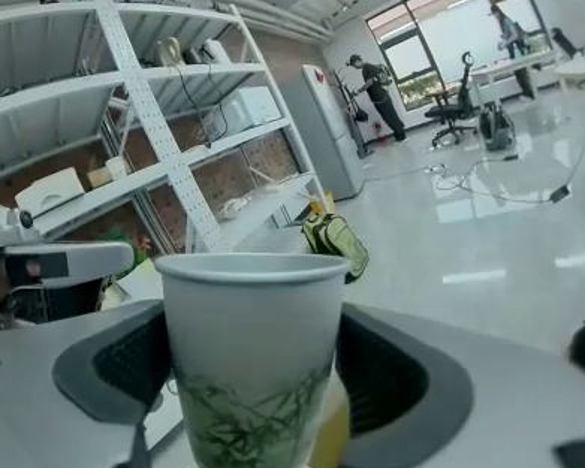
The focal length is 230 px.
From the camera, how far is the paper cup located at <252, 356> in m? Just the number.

0.06

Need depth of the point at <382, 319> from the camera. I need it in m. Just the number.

0.08

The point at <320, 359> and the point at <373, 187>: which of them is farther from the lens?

point at <373, 187>

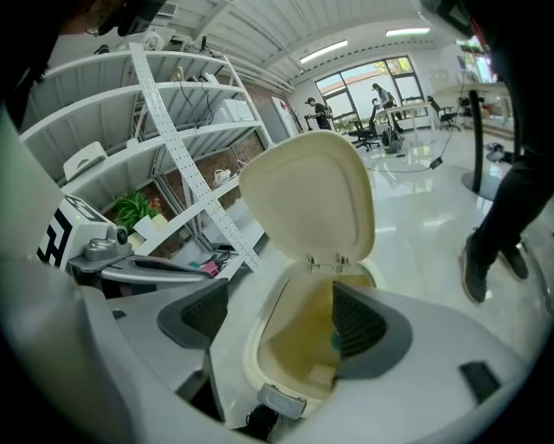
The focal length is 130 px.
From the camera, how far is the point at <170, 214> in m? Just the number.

0.97

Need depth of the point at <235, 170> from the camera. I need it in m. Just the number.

1.66

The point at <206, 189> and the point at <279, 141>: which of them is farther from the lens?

point at <279, 141>

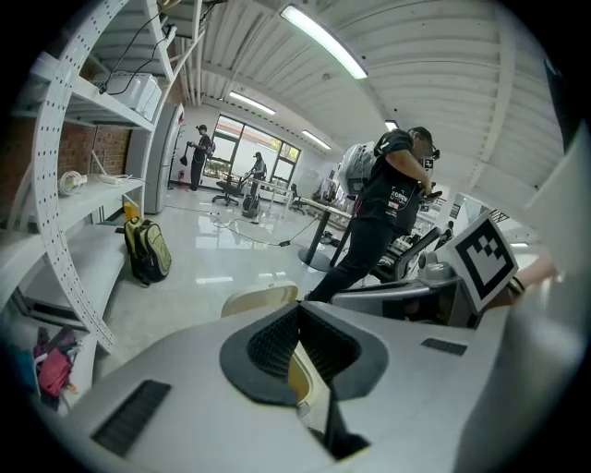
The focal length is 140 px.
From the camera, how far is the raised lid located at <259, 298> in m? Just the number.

0.26

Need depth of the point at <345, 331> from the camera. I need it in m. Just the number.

0.06

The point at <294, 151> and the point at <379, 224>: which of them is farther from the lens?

point at <294, 151>

